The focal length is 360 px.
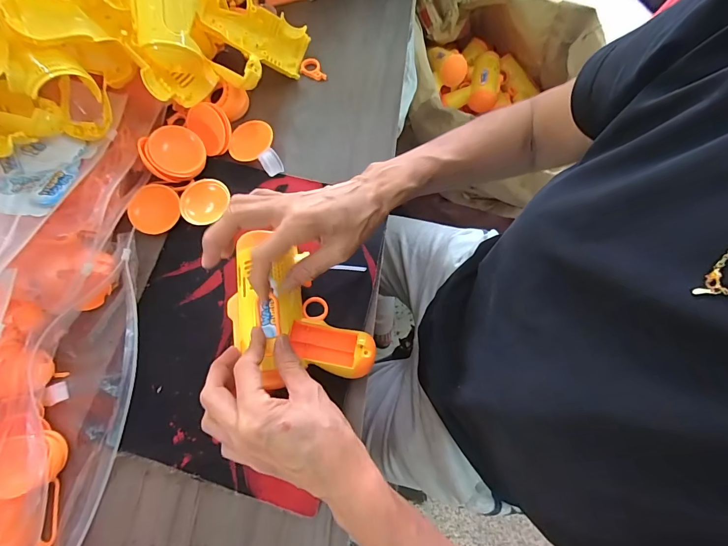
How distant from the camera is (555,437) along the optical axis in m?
0.196

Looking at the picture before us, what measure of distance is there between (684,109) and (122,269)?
459 mm

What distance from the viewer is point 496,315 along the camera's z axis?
273 millimetres

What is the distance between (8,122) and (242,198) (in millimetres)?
231

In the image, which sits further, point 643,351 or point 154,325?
point 154,325

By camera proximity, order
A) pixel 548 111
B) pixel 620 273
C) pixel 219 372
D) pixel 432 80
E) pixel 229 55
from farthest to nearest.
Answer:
1. pixel 432 80
2. pixel 229 55
3. pixel 548 111
4. pixel 219 372
5. pixel 620 273

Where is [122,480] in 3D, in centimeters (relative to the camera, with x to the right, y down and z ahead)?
(-21.6, 18.5, 31.8)

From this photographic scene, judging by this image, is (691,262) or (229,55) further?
(229,55)

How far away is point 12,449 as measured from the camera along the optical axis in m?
0.295

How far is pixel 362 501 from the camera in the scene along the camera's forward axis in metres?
0.233

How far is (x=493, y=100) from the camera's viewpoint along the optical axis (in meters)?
0.742

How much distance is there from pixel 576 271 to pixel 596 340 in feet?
0.134

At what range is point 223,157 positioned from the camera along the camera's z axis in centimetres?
41.9

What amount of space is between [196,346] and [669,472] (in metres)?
0.362

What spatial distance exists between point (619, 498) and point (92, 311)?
0.452 meters

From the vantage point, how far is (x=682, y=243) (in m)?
0.161

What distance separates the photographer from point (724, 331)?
0.139 meters

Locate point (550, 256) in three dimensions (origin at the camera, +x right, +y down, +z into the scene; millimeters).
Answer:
(118, -11, 225)

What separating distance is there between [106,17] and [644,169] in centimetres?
48.9

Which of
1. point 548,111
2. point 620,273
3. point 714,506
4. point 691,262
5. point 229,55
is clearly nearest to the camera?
point 714,506

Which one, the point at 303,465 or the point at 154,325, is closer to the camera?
the point at 303,465

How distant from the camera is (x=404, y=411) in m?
0.479

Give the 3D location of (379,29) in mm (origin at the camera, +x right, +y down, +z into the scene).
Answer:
(22, -329, 481)
